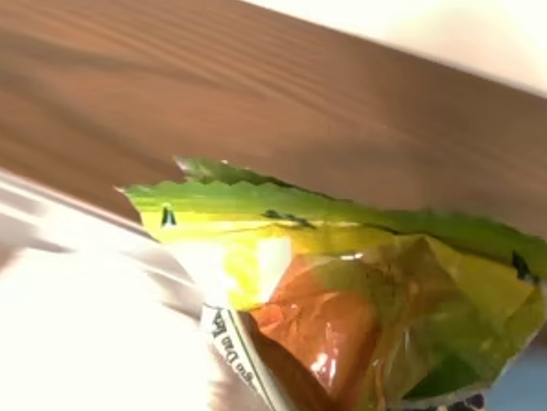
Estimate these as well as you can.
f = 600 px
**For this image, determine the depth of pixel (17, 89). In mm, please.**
377 millimetres

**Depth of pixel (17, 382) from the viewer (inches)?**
11.0 inches

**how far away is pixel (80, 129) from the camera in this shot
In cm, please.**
36.4 centimetres

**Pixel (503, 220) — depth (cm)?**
32.7 centimetres

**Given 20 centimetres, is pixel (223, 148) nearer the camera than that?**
No

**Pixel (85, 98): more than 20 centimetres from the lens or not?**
Yes

